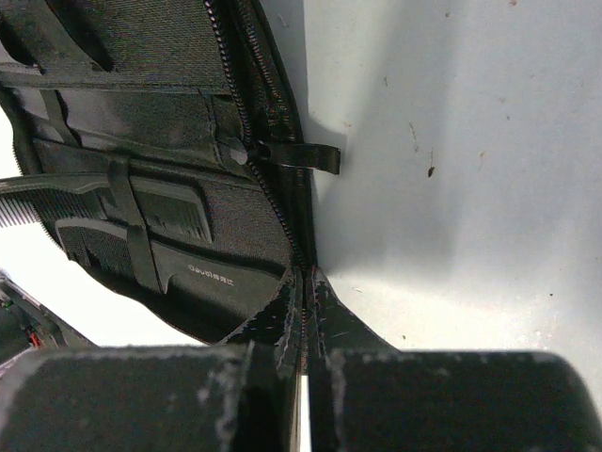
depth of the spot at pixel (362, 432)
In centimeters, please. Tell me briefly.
The estimated depth of the spot at pixel (362, 432) from the camera is 3.0 cm.
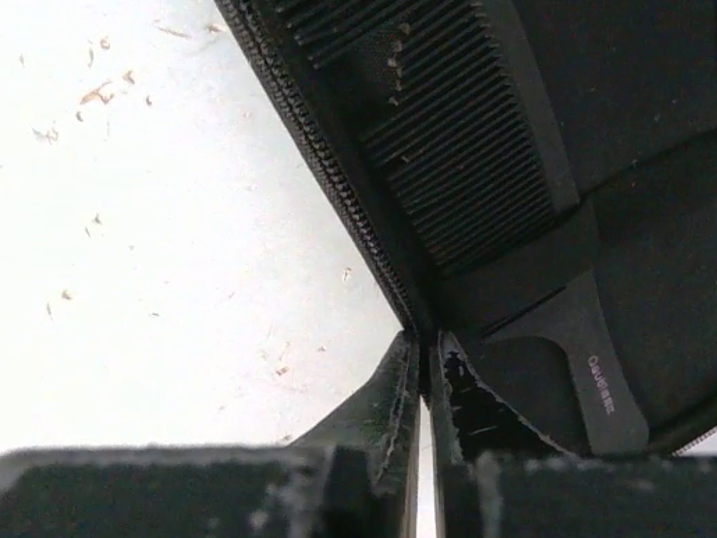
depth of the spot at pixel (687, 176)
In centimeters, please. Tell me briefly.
The estimated depth of the spot at pixel (687, 176) from the camera is 13.6 cm.
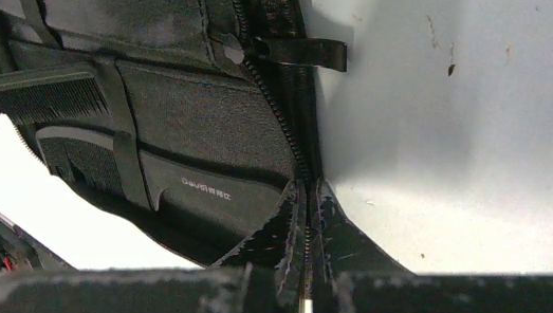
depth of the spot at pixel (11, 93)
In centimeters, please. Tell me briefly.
The estimated depth of the spot at pixel (11, 93) from the camera is 21.4 cm.
